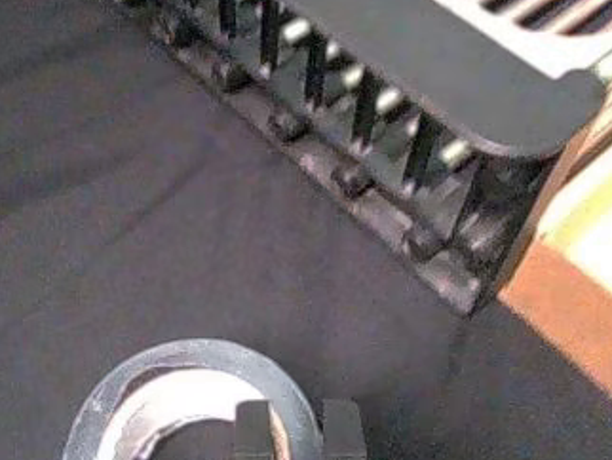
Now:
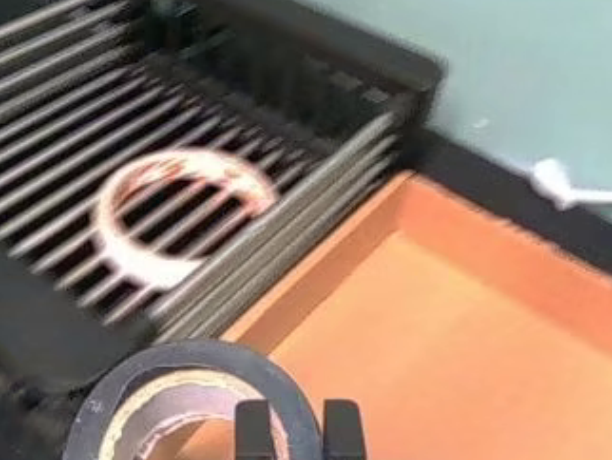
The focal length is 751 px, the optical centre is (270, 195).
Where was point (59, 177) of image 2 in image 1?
out of view
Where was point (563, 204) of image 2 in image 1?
out of view
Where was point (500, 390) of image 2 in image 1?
out of view
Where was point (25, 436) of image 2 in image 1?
[351, 225]
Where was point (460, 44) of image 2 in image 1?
out of view
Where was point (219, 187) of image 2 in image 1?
out of view
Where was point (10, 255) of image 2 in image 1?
out of view
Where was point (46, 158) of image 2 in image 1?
out of view
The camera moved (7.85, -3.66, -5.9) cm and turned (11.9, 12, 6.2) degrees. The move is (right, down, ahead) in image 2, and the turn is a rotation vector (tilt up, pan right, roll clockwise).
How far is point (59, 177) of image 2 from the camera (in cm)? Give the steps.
Same point in image 1: out of view, so can't triangulate
Depth by eye ≈ 41.0 cm
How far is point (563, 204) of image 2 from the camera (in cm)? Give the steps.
Same point in image 1: out of view, so can't triangulate
Depth by eye ≈ 44.5 cm
